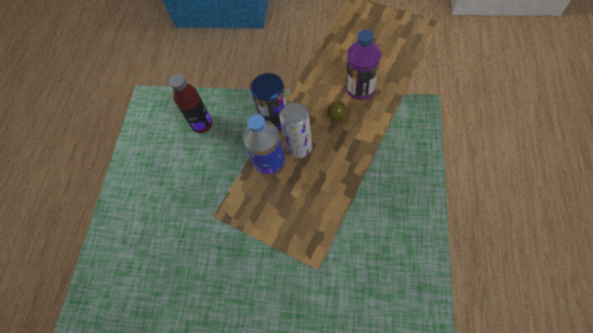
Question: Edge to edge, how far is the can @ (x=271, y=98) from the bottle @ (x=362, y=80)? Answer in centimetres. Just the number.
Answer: 13.9

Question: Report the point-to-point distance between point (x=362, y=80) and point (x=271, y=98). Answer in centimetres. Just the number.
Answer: 20.1

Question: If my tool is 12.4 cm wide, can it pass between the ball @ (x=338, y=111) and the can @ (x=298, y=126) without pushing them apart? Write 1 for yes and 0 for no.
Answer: 0

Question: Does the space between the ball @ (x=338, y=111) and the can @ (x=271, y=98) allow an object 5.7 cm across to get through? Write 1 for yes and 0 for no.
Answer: 1

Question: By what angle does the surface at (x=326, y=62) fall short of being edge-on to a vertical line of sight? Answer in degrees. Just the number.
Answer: 90

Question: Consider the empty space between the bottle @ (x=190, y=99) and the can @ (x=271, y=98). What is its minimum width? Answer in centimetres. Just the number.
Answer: 10.9

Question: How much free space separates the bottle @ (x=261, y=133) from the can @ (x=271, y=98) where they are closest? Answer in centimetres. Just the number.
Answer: 4.2

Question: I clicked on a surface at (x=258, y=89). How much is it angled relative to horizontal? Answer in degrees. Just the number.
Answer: 1

